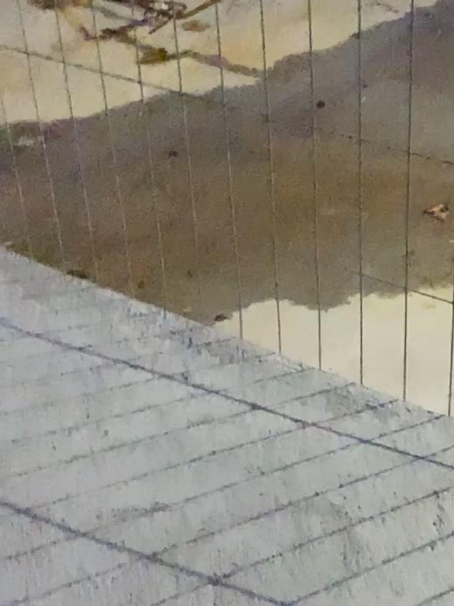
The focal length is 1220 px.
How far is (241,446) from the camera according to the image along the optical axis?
2.32 meters

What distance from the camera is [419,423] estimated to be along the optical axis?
2310 millimetres

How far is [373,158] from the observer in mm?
4035

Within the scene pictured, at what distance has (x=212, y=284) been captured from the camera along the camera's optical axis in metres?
3.38

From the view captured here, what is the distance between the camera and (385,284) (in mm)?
3304

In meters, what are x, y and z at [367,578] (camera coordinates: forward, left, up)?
(1.96, -0.23, -0.45)

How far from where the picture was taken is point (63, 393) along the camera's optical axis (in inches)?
100

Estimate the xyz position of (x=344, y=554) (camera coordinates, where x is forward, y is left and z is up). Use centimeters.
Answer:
(201, -20, -42)

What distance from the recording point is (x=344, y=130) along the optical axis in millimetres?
4241

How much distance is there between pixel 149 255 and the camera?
11.6 ft

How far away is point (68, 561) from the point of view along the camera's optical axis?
6.83 feet
